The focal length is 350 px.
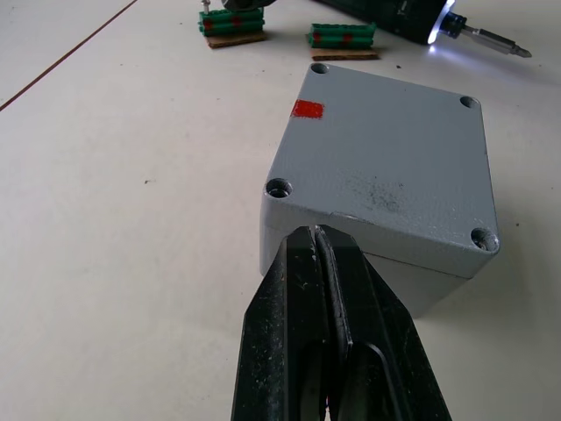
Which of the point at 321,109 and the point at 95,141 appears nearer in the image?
the point at 321,109

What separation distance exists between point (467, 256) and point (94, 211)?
15.8cm

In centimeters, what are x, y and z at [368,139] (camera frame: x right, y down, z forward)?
(3.1, -2.5, 12.4)

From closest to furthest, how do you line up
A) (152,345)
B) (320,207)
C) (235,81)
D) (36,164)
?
(320,207) → (152,345) → (36,164) → (235,81)

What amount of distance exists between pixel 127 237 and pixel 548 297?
0.632ft

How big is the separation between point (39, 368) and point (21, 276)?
4.1 centimetres

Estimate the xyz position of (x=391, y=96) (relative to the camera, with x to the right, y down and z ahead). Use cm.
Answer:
(4.4, -4.5, 13.8)

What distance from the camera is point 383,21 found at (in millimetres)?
270

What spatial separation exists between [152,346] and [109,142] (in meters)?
0.12

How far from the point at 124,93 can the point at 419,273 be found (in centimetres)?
19.9

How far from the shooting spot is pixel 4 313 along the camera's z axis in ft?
0.44

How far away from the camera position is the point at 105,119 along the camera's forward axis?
200 millimetres

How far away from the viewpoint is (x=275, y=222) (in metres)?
0.11

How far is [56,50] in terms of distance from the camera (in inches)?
9.25

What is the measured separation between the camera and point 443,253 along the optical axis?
4.06 inches

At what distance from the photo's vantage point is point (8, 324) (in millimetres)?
132

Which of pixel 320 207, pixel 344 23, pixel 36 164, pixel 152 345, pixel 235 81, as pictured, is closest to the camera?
pixel 320 207

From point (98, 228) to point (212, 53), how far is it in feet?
0.49

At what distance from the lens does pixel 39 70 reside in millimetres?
221

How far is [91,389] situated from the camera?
0.12 meters

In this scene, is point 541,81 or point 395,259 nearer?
point 395,259

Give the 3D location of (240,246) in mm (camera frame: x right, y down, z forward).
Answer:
(-19, 17, 158)
